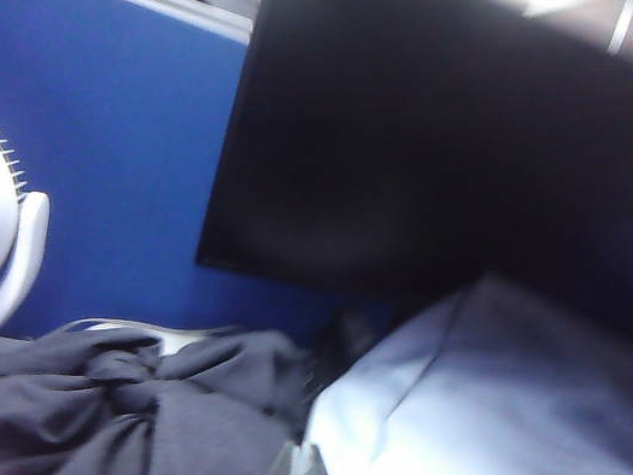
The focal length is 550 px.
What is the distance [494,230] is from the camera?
61.5 centimetres

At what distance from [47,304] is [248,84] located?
1.258ft

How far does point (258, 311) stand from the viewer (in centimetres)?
74.4

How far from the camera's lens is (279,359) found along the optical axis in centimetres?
49.0

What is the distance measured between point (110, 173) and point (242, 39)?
219mm

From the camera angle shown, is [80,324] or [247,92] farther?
[80,324]

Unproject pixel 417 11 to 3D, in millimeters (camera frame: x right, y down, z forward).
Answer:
(99, -220, 527)

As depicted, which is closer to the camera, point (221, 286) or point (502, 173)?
point (502, 173)

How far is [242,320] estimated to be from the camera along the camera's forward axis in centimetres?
74.3

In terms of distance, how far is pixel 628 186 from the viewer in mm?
624

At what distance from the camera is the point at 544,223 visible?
2.041 feet

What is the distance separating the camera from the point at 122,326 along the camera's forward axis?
70.0 centimetres

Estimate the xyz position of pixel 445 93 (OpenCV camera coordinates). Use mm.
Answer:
(133, -149, 556)

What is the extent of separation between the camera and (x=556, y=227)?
625 mm

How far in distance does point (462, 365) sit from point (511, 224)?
0.194m

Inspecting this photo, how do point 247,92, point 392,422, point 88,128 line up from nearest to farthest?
point 392,422 → point 247,92 → point 88,128

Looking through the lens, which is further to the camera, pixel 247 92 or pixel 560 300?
pixel 560 300

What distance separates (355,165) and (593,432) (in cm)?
32.4

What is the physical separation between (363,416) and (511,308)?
22.6 centimetres

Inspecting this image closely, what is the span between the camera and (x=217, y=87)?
2.128 feet

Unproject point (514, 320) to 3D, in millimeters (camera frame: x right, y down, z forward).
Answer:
(203, 85, 553)

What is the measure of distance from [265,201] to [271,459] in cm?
27.2

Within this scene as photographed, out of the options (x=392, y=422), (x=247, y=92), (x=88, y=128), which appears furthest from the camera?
(x=88, y=128)
